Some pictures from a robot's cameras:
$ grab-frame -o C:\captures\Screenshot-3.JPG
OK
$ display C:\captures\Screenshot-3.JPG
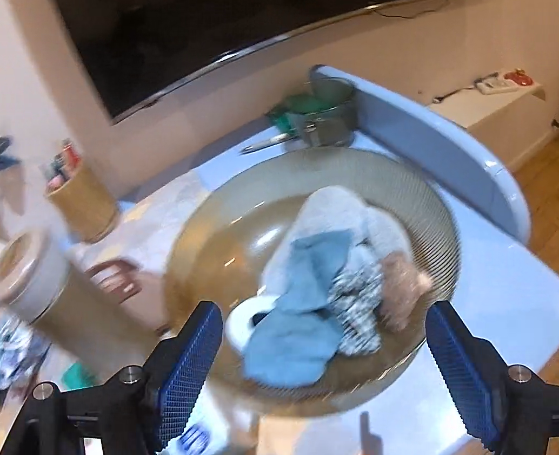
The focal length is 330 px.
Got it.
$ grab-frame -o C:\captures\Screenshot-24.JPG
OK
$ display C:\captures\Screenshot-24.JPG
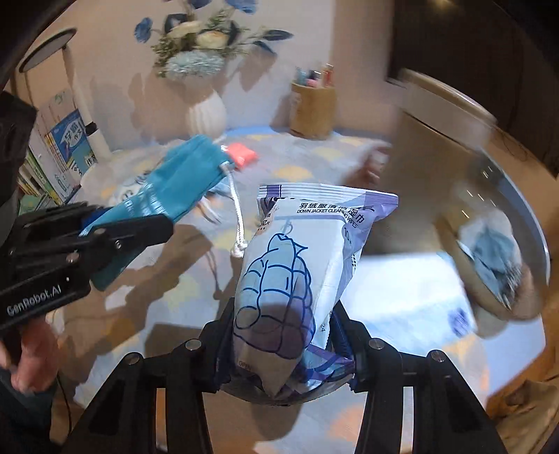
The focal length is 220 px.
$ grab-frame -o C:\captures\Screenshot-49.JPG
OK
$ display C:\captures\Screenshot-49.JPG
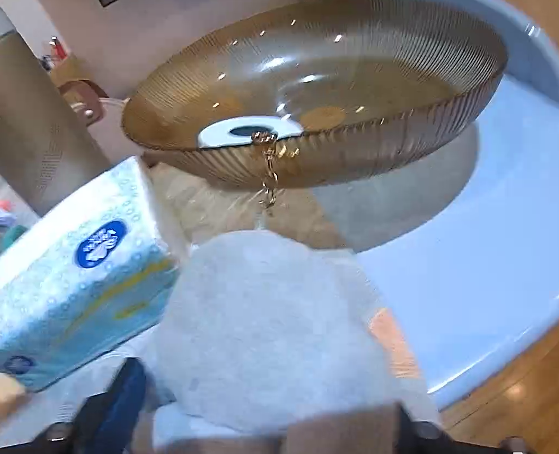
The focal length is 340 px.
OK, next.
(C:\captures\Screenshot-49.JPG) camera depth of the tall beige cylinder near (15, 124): 14.7cm
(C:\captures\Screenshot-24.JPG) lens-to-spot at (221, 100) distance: 35.5cm
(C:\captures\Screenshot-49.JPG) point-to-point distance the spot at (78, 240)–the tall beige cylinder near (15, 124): 8.9cm
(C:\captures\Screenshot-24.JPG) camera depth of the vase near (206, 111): 33.7cm
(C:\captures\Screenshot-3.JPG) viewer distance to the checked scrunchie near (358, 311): 25.9cm
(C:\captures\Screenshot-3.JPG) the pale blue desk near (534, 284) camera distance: 25.2cm
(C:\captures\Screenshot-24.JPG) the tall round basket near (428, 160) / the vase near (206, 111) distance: 38.7cm
